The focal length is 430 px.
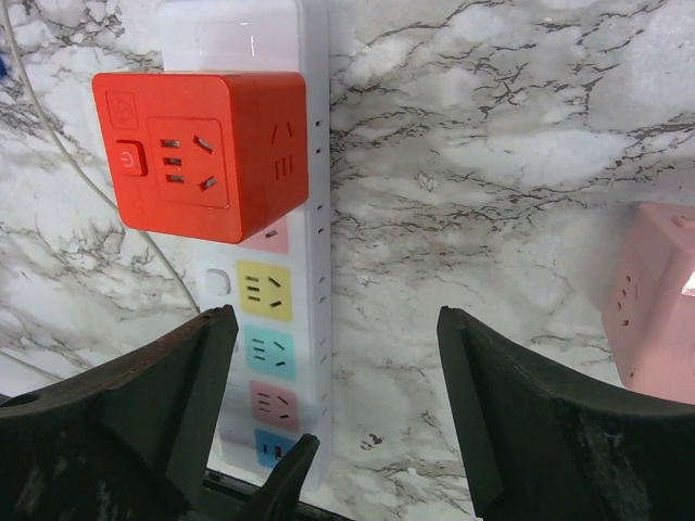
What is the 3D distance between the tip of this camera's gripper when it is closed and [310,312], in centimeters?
8.6

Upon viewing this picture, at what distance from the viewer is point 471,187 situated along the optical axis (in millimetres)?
208

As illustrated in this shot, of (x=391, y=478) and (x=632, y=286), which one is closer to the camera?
(x=632, y=286)

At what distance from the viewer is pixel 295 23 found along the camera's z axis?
0.18 m

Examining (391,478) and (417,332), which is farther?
(391,478)

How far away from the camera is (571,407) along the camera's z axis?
0.203 ft

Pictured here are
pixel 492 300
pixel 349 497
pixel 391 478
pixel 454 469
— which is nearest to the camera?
pixel 492 300

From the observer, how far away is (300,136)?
0.596ft

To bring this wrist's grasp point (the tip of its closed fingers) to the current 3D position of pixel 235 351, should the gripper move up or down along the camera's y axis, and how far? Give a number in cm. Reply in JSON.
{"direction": "down", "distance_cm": 3.5}

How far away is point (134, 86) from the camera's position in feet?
0.48

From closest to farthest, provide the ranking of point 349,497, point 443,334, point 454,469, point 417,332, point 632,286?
point 443,334 < point 632,286 < point 417,332 < point 454,469 < point 349,497

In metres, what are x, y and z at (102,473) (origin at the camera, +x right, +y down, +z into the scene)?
(-0.044, 0.037, 0.074)

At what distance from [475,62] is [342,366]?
7.58 inches

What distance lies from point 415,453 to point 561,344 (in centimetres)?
12.8

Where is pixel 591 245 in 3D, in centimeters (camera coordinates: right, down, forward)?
(11.3, -0.8, 19.9)

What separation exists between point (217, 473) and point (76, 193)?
10.49 inches

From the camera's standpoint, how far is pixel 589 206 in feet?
0.63

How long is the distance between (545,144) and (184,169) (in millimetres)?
153

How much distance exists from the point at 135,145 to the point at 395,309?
0.16 m

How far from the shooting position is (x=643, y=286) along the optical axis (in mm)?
158

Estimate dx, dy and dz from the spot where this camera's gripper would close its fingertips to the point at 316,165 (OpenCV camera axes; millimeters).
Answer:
(-11, -68, 60)

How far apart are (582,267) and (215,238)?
0.17 meters

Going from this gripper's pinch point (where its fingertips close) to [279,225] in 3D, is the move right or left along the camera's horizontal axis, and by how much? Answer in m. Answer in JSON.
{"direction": "left", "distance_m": 0.030}

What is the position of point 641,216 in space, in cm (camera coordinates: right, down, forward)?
(12.2, -2.0, 17.7)

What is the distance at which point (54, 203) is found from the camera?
12.63 inches

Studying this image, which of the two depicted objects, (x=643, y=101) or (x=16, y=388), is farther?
(x=16, y=388)

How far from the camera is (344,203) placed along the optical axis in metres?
0.23
